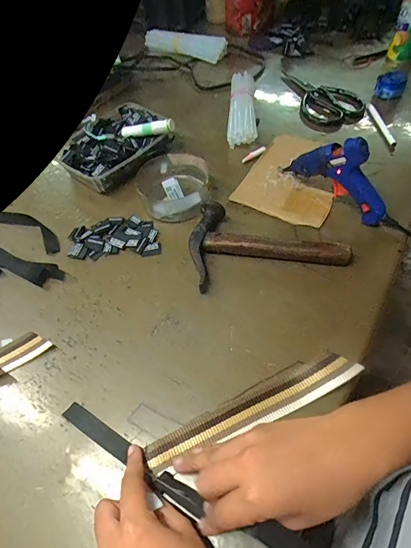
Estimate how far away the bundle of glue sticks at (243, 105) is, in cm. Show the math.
Opposite edges: (237, 72), (242, 145)
True size parallel to the image plane ≈ 12.2 cm
Apparent size = √((242 - 237)² + (145 - 72)²) = 73 px
Focal length ≈ 360 px
Depth = focal length · true size / apparent size = 360 · 12.2 / 73 = 60.2 cm
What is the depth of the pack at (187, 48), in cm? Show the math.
Opposite edges: (145, 42), (227, 51)
True size parallel to the image plane ≈ 17.2 cm
Apparent size = √((227 - 145)² + (51 - 42)²) = 82 px
Depth = focal length · true size / apparent size = 360 · 17.2 / 82 = 75.5 cm
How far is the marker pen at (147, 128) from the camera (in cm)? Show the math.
Opposite edges: (121, 135), (174, 124)
True size parallel to the image plane ≈ 8.2 cm
Apparent size = √((174 - 121)² + (135 - 124)²) = 54 px
Depth = focal length · true size / apparent size = 360 · 8.2 / 54 = 54.7 cm
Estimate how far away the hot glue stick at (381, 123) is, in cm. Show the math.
Opposite edges: (367, 103), (394, 148)
True size parallel to the image plane ≈ 8.2 cm
Apparent size = √((394 - 367)² + (148 - 103)²) = 52 px
Depth = focal length · true size / apparent size = 360 · 8.2 / 52 = 56.8 cm
